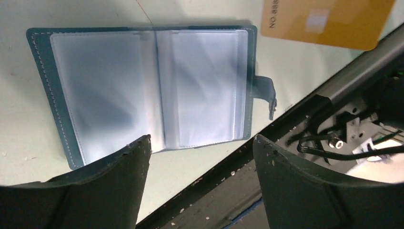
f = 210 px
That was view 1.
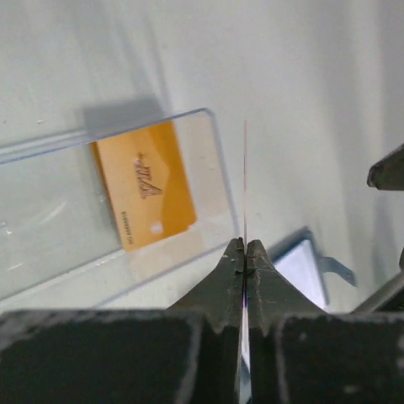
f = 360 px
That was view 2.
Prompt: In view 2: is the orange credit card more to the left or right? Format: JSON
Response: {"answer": "left"}

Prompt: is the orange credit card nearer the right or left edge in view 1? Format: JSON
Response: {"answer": "right"}

